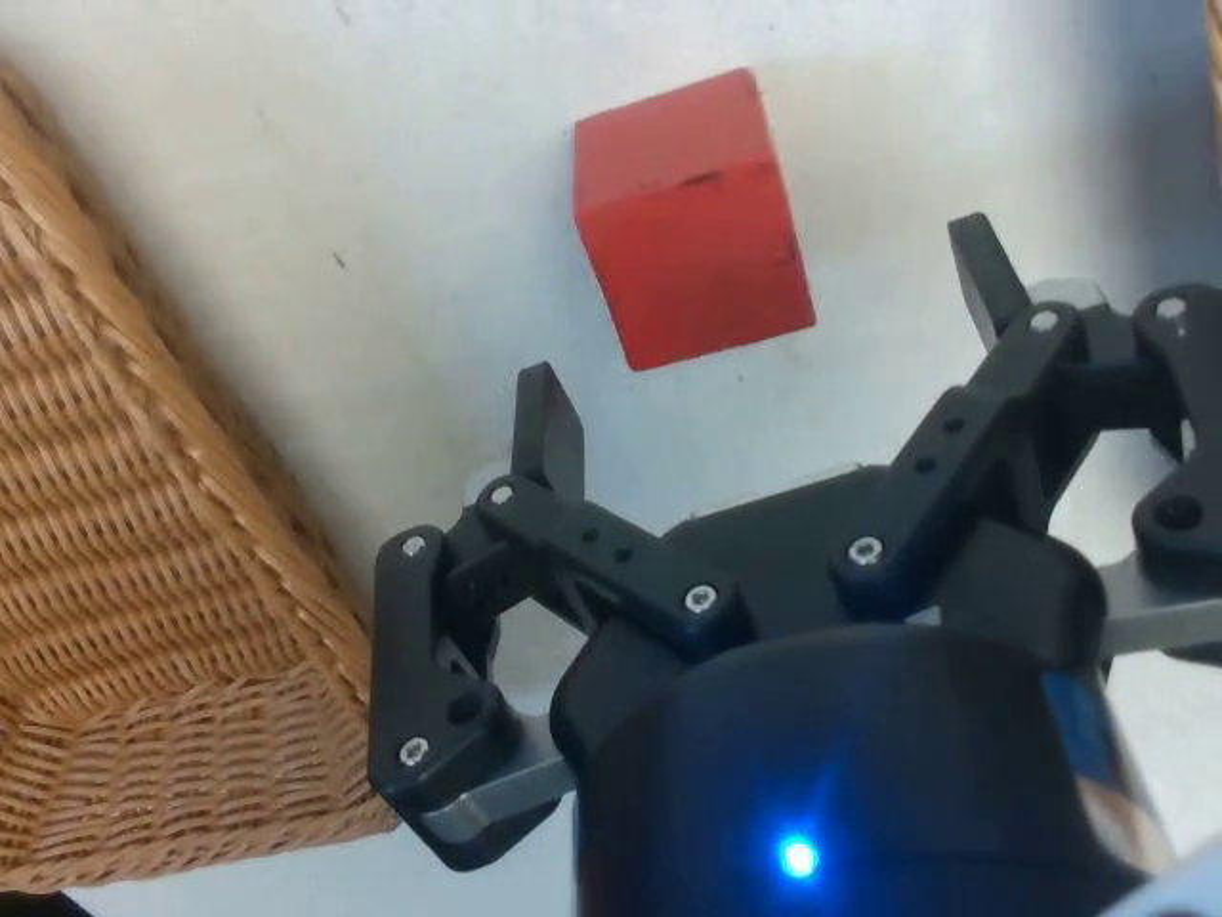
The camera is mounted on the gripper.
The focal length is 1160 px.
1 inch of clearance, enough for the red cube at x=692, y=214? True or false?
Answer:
false
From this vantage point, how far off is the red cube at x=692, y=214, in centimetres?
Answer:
approx. 26.6 centimetres
